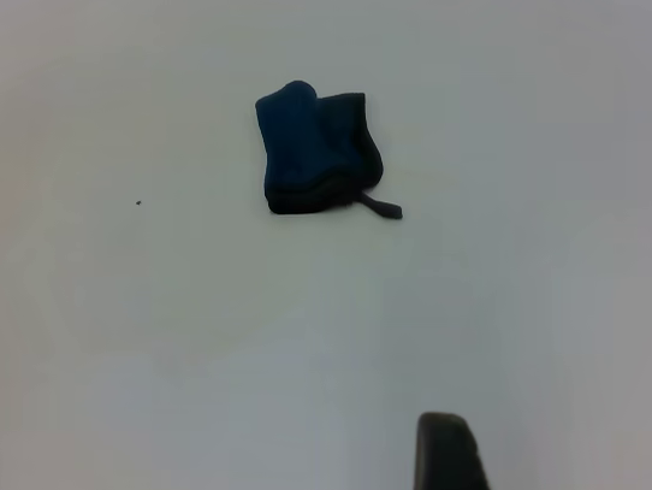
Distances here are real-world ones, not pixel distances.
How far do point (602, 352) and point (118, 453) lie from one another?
330mm

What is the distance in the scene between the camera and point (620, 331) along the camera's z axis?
20.14 inches

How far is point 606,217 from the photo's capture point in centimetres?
56.3

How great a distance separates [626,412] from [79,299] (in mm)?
387

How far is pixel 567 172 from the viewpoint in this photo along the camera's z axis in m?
0.586

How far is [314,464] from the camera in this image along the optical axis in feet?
1.537

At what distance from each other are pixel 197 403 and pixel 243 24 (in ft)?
1.226

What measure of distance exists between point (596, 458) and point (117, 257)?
0.364 m

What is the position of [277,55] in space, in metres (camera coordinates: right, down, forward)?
(-0.044, -0.172, 0.670)

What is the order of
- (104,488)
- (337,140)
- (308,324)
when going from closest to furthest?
(104,488), (308,324), (337,140)

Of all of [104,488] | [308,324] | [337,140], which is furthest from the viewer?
[337,140]

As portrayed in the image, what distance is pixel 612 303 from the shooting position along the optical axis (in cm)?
52.3

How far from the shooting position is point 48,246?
0.567 metres

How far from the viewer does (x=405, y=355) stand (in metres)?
0.507

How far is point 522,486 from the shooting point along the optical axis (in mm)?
456

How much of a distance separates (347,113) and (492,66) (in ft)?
0.460

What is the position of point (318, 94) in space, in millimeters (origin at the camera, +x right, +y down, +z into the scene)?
(-7, -131, 643)

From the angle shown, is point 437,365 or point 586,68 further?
point 586,68

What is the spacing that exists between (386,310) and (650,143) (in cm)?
25.8

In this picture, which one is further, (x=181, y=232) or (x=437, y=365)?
(x=181, y=232)

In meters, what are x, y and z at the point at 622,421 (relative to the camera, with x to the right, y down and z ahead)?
(0.189, 0.113, 0.477)

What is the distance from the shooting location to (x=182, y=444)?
478 mm
